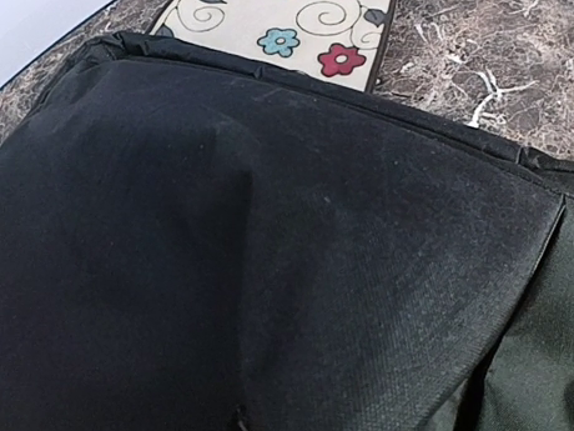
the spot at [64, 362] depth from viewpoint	150 millimetres
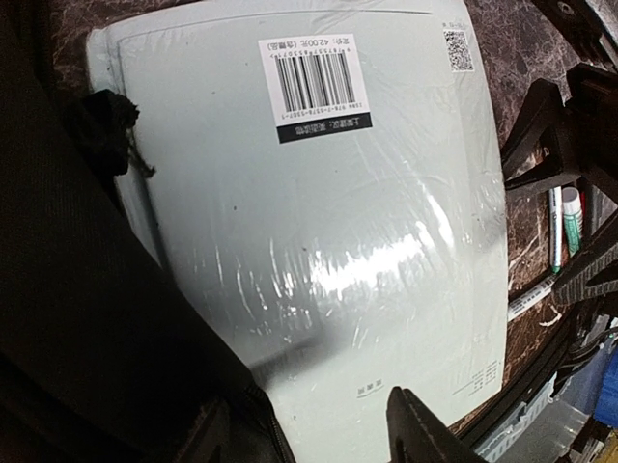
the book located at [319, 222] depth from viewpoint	103 millimetres
